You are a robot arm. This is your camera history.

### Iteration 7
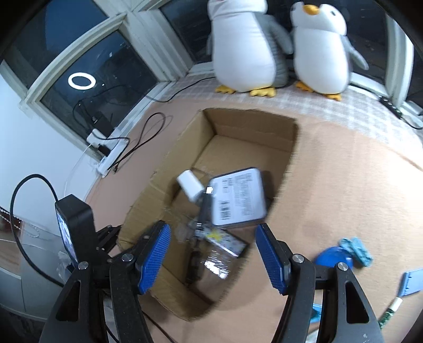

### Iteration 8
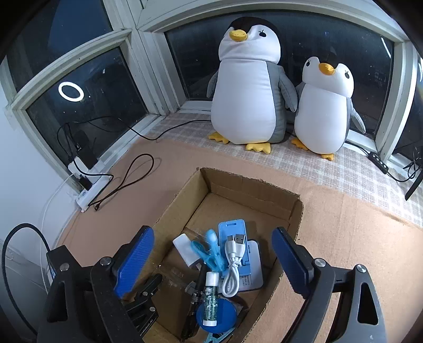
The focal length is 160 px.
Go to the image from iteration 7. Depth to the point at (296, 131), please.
17.7 cm

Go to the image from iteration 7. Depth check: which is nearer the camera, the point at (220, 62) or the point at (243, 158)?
The point at (243, 158)

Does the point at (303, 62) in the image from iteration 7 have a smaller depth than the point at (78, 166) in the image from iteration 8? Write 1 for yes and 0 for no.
1

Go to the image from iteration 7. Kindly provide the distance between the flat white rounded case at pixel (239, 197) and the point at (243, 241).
5.7 cm

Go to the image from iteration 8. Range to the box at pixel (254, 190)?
23.5 cm

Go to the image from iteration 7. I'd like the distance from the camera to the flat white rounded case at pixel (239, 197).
19.5 cm

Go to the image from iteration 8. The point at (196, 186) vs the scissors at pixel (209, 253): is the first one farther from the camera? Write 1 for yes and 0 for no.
1

